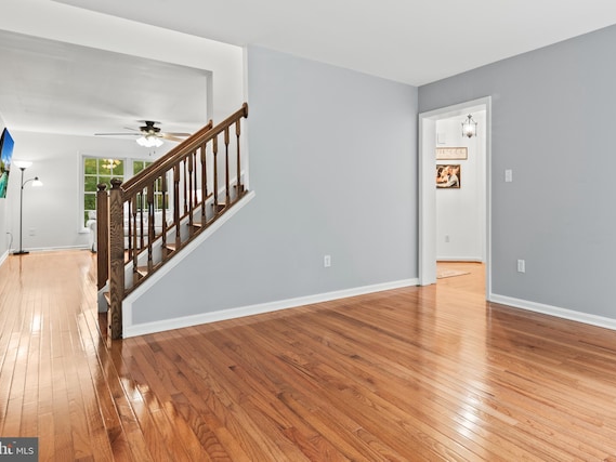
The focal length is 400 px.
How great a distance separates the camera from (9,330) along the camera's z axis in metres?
3.36

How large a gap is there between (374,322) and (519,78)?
9.41 ft

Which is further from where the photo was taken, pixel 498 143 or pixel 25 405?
pixel 498 143

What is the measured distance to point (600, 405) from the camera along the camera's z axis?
6.78 ft

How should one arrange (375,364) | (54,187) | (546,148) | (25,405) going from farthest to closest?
(54,187), (546,148), (375,364), (25,405)

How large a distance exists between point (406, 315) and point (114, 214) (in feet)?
8.86

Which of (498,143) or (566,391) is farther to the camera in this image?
(498,143)

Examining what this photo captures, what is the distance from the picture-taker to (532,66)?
3.94m

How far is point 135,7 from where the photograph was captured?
310 centimetres

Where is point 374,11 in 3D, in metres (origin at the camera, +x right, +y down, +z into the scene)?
(0.52, -1.73, 3.16)

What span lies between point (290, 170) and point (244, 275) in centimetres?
117

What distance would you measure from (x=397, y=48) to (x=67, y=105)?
5.42m

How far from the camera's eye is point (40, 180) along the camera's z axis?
893cm

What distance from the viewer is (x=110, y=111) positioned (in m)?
6.91

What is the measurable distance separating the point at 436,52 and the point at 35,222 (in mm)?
8986

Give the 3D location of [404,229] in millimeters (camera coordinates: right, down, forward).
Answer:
(1230, -13, 5116)

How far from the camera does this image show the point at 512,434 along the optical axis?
1.80 metres

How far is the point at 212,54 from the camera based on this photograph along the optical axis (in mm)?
4583

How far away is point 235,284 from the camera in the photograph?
3798 mm

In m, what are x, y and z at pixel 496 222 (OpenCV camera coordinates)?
(2.02, -0.09, 4.30)

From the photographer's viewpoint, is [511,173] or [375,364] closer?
[375,364]

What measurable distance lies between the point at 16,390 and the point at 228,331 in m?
1.46

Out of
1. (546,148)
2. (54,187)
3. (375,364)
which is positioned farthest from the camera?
(54,187)
